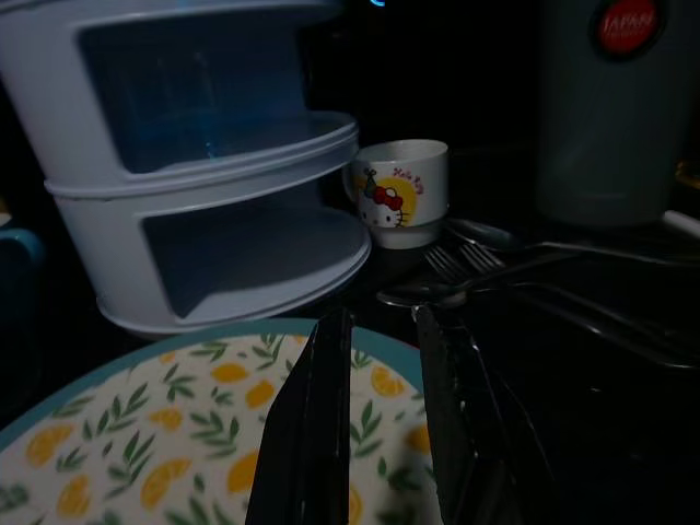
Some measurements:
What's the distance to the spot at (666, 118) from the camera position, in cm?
31.9 cm.

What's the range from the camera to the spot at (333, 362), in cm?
8.2 cm.

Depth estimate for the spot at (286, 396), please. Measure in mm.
78 mm.

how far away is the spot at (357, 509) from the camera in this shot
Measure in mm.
149 mm.

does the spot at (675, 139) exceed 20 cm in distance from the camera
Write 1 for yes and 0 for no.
1

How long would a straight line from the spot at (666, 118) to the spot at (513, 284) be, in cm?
16.9 cm.

